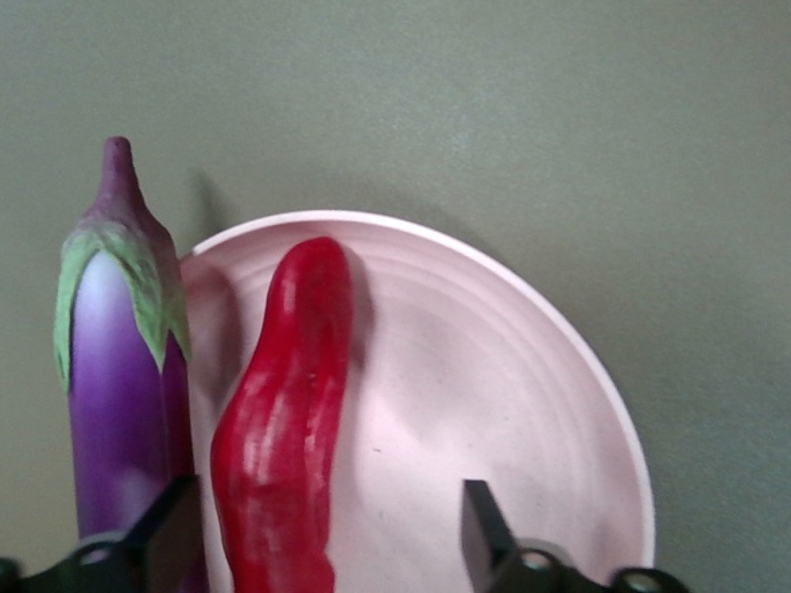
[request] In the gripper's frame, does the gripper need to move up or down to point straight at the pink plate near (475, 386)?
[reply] up
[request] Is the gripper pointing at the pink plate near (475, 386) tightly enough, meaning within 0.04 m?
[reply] no
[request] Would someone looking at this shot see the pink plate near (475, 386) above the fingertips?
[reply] yes
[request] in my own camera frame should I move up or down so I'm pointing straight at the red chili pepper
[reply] up
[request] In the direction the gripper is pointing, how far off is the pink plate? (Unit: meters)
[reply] 0.017
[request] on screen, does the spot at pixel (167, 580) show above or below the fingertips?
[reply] below
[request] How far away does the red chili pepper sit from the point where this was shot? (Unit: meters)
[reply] 0.155
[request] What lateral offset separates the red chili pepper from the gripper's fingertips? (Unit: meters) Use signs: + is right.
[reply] -0.016
